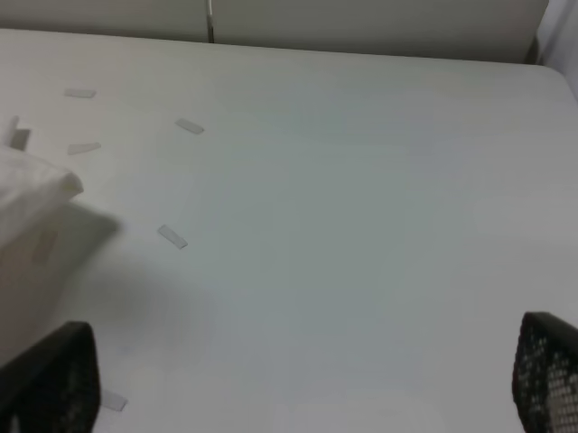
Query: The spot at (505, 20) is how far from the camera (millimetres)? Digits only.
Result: 650
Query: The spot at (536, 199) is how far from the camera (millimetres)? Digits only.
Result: 521
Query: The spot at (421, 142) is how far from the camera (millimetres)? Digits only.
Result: 566
